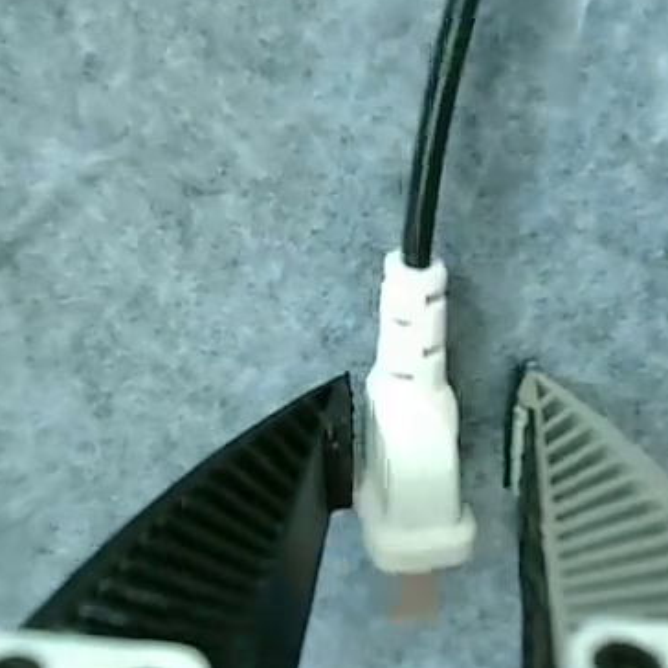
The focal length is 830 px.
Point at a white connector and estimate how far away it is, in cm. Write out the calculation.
Pixel: (415, 520)
Edge pixels: (387, 258), (421, 572)
Size in the image = √((421 − 387)² + (572 − 258)²) = 316 px
True size ≈ 4.4 cm
Depth = focal length × true size ÷ size in the image = 830 × 4.4 ÷ 316 = 11.6 cm
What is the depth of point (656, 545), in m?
0.086
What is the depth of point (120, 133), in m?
0.112
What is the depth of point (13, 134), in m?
0.114
